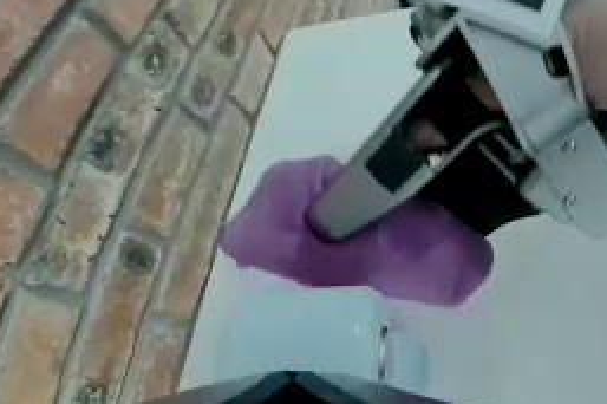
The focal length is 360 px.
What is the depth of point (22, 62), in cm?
19.2
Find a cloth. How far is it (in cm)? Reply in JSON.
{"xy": [353, 242], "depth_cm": 18.7}
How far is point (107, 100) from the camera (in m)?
0.25
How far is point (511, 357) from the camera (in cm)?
24.4
